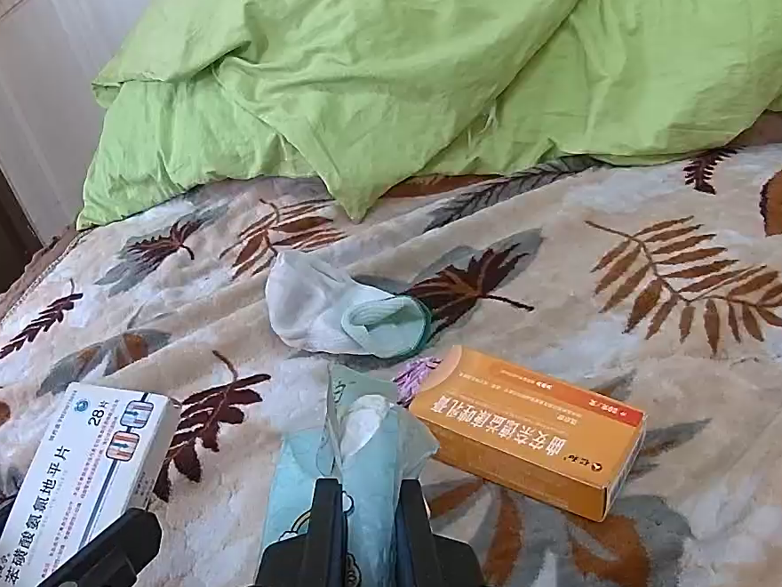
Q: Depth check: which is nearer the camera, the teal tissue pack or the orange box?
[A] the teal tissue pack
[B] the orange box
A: [A] the teal tissue pack
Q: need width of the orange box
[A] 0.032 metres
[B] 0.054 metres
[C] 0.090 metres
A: [B] 0.054 metres
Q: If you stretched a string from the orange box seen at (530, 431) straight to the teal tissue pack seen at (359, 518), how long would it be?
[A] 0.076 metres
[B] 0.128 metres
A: [B] 0.128 metres
